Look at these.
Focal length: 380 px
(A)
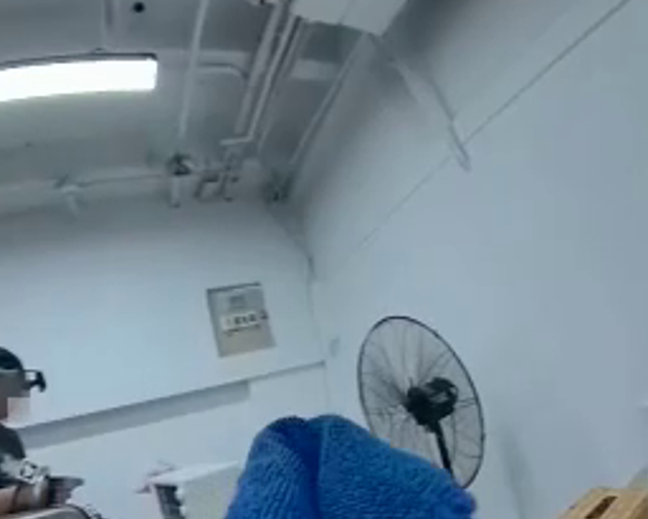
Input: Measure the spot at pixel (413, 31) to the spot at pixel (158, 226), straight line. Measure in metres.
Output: 2.40
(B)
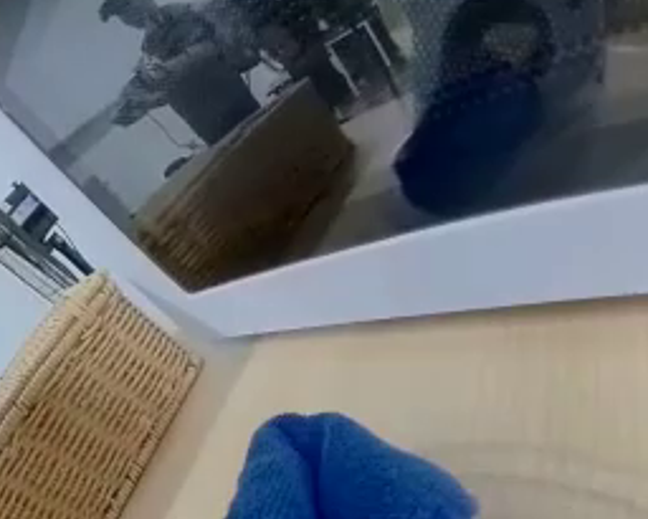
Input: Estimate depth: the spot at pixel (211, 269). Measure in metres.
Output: 0.20
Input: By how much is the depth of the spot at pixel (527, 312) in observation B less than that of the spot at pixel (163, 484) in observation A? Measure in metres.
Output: 1.13
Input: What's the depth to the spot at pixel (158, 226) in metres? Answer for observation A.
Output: 3.18
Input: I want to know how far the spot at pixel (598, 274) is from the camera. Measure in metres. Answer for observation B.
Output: 0.11
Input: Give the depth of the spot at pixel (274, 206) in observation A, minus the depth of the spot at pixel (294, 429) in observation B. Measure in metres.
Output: 3.65
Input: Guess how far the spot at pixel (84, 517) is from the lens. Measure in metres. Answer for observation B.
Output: 0.17
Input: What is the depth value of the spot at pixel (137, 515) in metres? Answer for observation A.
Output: 2.18
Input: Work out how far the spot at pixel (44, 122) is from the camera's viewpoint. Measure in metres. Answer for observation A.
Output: 2.40
